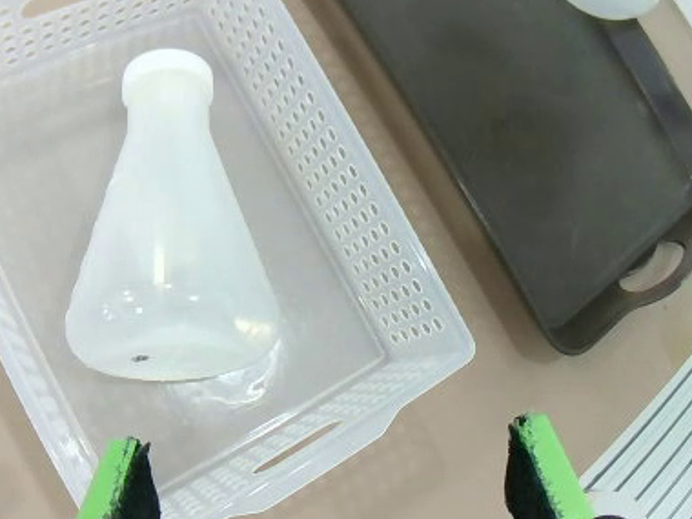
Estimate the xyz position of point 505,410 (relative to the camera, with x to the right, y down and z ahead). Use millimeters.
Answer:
(109, 103, 434)

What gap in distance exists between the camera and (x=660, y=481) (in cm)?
65.0

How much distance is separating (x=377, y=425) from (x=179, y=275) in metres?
0.12

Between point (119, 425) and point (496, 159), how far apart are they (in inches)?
12.41

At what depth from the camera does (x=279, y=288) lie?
393 mm

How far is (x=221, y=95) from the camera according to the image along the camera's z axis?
0.41 meters

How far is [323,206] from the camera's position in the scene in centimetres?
39.8

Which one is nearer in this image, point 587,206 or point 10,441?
point 10,441

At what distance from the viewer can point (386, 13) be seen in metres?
0.47

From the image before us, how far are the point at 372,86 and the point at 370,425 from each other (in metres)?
0.24

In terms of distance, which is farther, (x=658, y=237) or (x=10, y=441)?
(x=658, y=237)

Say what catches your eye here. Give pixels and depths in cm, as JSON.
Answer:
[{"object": "dark brown tray", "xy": [503, 124], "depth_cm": 48.3}]

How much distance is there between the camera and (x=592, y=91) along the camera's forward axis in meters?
0.53

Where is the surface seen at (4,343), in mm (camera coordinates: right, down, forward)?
(-148, 37, 258)

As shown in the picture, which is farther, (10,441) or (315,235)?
(315,235)

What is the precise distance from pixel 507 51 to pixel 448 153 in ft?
0.46

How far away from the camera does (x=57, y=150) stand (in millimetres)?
360

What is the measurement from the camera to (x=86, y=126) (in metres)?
0.37
